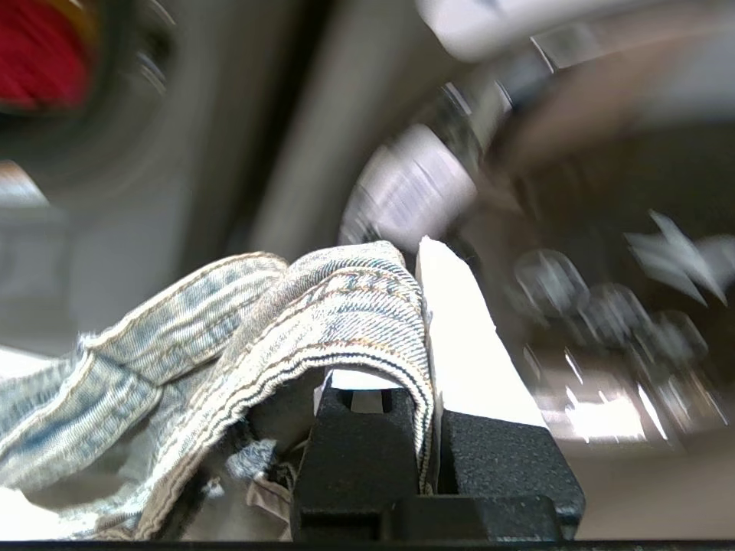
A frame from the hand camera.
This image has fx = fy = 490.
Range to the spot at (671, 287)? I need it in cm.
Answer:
43.6 cm
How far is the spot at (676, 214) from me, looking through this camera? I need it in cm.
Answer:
38.4 cm
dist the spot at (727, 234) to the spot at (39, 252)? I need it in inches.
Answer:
26.3 in
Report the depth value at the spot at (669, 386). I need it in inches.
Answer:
21.1 in
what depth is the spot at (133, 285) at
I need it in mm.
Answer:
578 mm
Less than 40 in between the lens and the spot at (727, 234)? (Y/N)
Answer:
Y
